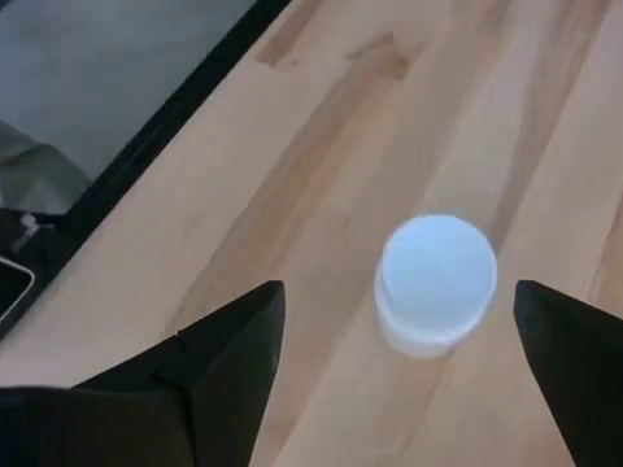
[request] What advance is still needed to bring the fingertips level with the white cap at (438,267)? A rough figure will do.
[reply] 2 cm
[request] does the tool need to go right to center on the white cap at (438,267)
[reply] yes
